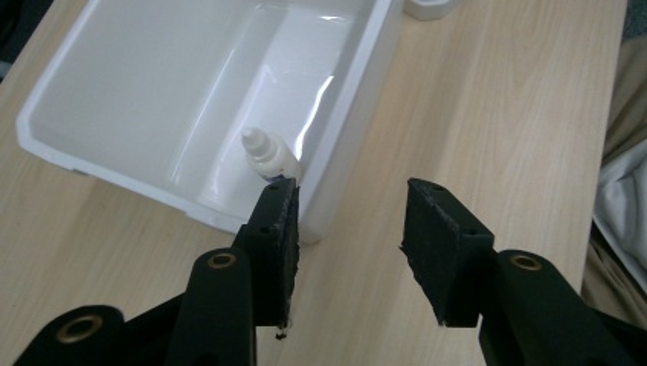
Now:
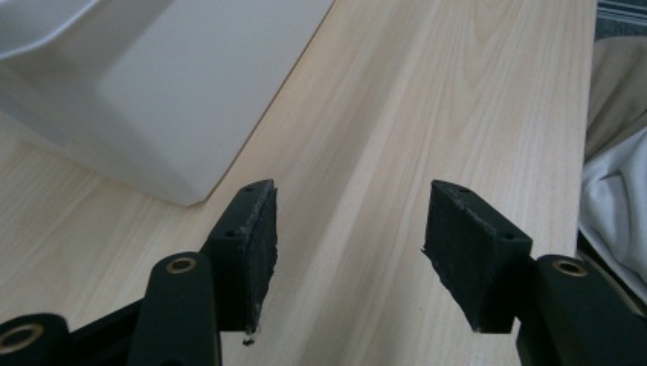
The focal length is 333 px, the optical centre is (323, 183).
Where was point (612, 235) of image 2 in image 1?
[621, 230]
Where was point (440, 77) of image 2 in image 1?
[485, 123]
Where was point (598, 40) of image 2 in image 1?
[625, 44]
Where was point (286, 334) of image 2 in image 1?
[392, 329]
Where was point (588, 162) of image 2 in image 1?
[605, 165]
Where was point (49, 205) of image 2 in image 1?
[208, 248]
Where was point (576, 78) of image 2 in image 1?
[596, 118]
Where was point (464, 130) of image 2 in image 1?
[506, 171]
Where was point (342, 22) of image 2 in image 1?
[399, 73]
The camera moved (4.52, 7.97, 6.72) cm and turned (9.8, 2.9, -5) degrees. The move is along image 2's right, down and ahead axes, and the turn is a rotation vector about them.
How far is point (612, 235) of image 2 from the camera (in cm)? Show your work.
In image 1: (621, 230)
Lens distortion: small
Corrected for the turn = (621, 230) rotated by (-9.8, -2.9, 5) degrees = (597, 312)
Parallax in y = 312 - 235 = 77 px
Pixels from centre = 312 - 183 = 129 px
Depth = (focal length · move down - pixels from centre · move ahead) / parallax = (333 · 7.97 - 129 · 6.72) / 77 = (2654.01 - 866.88) / 77 = 1787.13 / 77 = 23.2 cm
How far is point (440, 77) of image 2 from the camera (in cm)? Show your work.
In image 1: (485, 123)
Lens distortion: small
Corrected for the turn = (485, 123) rotated by (-9.8, -2.9, 5) degrees = (465, 194)
Parallax in y = 194 - 77 = 117 px
Pixels from centre = 194 - 183 = 11 px
Depth = (focal length · move down - pixels from centre · move ahead) / parallax = (333 · 7.97 - 11 · 6.72) / 117 = (2654.01 - 73.92) / 117 = 2580.09 / 117 = 22.1 cm
